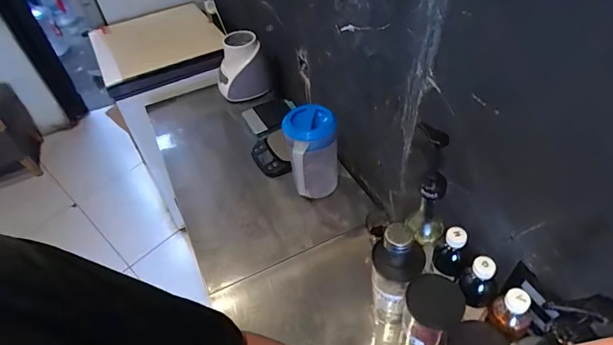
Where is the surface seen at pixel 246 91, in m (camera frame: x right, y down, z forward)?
(-0.207, -0.282, 1.374)

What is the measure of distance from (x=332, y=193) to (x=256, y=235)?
0.232 m

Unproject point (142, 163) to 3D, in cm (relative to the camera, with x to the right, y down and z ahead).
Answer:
(-89.7, -4.7, 217.4)

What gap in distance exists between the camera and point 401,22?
2.132 ft

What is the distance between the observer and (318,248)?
94.6 cm

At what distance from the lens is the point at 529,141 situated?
1.707 feet

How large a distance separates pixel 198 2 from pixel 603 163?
177.3cm

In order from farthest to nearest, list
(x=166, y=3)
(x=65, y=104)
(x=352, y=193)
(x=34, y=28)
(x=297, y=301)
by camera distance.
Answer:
1. (x=65, y=104)
2. (x=34, y=28)
3. (x=166, y=3)
4. (x=352, y=193)
5. (x=297, y=301)

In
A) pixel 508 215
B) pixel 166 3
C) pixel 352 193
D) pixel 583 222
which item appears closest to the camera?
pixel 583 222

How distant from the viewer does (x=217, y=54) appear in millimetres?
1446

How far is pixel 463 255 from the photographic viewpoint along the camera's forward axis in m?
0.686

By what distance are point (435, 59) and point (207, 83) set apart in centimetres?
98.5

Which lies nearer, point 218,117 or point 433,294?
point 433,294

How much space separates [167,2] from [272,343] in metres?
1.616

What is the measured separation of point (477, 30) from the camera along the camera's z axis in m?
0.538

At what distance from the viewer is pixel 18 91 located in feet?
7.643

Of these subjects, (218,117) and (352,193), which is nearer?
(352,193)

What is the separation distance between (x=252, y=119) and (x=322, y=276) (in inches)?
25.37

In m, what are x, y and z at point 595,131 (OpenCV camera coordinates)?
(0.314, -0.045, 0.431)

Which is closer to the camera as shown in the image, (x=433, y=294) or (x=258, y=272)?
(x=433, y=294)

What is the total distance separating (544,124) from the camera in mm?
498

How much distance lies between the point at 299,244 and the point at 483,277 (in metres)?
0.435

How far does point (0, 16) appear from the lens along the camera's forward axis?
1.938m
